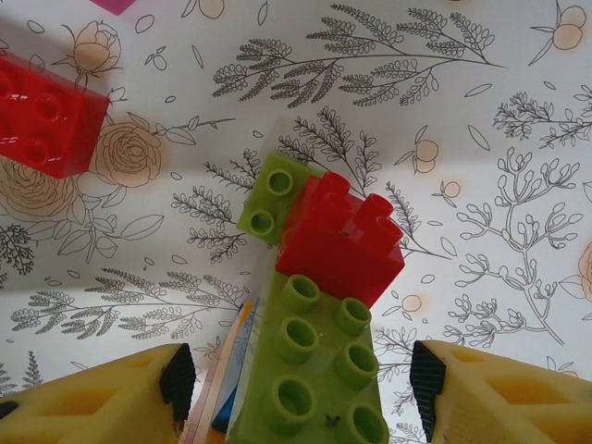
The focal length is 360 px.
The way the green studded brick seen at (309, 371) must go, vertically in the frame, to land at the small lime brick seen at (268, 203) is up.
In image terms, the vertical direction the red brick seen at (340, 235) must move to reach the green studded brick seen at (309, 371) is down.
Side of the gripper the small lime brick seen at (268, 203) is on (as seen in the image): left
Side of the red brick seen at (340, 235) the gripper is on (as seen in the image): left
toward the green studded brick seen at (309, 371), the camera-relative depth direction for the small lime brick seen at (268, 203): closer
